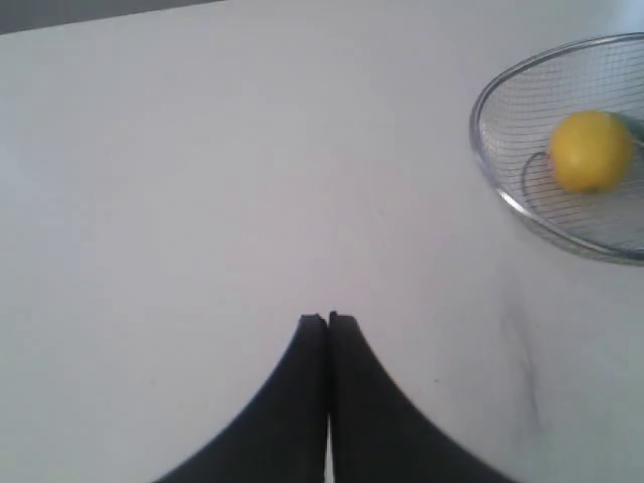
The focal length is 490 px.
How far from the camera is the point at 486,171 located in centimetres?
33.6

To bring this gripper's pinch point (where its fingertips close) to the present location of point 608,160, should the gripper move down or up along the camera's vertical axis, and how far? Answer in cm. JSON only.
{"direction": "up", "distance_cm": 7.3}

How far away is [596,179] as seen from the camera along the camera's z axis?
360 millimetres

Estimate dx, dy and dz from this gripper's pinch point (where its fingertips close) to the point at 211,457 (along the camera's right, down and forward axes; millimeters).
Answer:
(-16, -1, -55)

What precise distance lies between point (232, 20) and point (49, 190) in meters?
0.29

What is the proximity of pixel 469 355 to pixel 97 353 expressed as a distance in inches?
9.69

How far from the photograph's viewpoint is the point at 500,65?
0.51 meters

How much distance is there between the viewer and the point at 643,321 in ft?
1.09

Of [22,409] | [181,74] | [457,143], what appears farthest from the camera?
[181,74]

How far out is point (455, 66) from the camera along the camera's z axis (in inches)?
20.16

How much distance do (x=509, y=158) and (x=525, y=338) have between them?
159 millimetres

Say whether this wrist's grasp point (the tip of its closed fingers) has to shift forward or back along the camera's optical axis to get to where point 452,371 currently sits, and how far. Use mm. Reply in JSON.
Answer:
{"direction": "forward", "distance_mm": 198}

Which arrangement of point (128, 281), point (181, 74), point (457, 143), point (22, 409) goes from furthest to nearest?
point (181, 74) → point (457, 143) → point (128, 281) → point (22, 409)

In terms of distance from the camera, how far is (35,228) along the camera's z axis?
0.40 m

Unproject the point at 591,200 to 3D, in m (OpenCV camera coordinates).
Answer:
(0.212, -0.014, 0.391)

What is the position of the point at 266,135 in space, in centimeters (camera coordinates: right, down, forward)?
(-5.0, -7.8, 46.0)

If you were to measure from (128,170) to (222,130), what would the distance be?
0.301ft

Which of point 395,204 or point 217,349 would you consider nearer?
point 217,349

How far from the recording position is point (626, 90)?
419 millimetres

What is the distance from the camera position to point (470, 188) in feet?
1.35

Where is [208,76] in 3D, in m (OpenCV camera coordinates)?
(-0.115, -0.147, 0.514)

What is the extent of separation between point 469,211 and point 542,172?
0.242 ft

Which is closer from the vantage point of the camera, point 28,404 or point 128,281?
point 28,404

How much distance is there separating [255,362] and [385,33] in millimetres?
393

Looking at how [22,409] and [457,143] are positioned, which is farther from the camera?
[457,143]

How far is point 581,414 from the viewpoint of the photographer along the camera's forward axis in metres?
0.30

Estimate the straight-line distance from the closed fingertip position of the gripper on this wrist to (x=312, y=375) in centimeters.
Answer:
3.2
